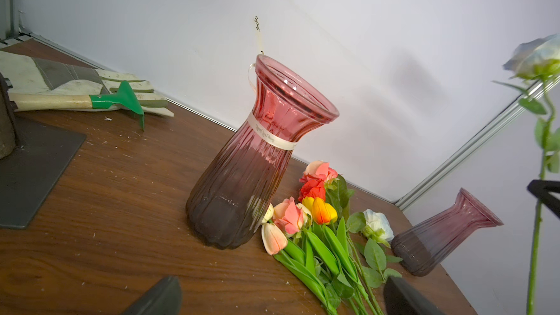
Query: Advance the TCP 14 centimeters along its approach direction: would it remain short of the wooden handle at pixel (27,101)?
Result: Yep
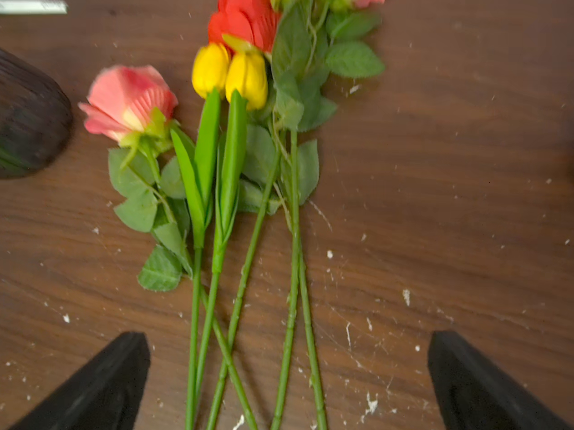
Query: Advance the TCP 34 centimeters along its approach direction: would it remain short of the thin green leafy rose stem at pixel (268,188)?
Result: Nope
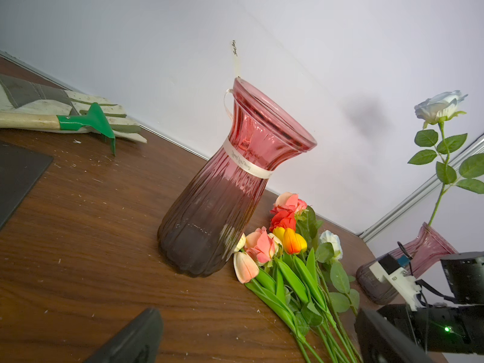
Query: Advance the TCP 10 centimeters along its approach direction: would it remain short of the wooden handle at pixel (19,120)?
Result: Yep
